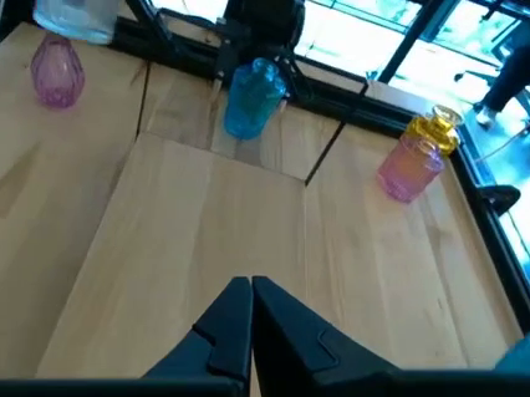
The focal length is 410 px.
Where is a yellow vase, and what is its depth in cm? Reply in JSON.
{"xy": [432, 126], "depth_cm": 57.0}
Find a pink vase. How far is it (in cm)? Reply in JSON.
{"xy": [59, 74], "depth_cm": 46.2}
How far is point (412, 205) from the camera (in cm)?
58.0
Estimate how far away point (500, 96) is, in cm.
286.1
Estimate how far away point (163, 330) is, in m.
0.312
